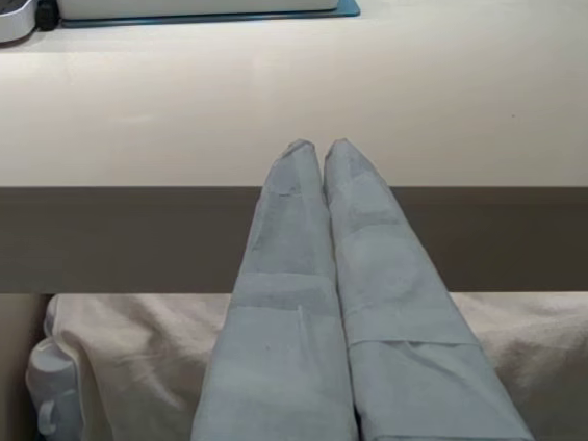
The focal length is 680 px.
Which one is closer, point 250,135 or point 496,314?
point 250,135

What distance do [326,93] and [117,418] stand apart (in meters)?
0.435

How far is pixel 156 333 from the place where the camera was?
751 mm

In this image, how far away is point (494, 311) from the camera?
2.553ft

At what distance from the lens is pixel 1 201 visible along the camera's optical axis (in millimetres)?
437

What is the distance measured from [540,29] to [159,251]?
43.3 centimetres

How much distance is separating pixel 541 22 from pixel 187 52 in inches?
13.74

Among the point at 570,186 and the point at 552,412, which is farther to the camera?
the point at 552,412

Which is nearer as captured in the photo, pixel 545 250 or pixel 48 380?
pixel 545 250

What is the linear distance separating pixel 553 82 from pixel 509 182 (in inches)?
6.54

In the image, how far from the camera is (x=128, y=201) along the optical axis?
440mm

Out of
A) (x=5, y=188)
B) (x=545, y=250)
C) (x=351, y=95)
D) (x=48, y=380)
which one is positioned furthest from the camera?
(x=48, y=380)

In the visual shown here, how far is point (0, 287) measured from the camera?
490mm

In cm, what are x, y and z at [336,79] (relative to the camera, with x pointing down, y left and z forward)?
(-11.7, -3.4, 56.5)

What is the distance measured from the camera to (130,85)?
54.8 cm

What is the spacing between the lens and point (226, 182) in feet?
1.442

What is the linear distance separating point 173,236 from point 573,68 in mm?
376

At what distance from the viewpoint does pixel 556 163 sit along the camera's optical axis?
46.9cm

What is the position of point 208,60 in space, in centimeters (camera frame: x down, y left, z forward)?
(-13.9, 7.6, 58.8)

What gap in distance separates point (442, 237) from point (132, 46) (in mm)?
332

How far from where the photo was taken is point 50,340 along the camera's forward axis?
0.728 meters

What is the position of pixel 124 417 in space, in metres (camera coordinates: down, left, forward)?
(0.216, 0.188, 0.742)

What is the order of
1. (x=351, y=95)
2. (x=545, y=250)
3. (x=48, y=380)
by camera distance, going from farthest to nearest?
(x=48, y=380) → (x=351, y=95) → (x=545, y=250)
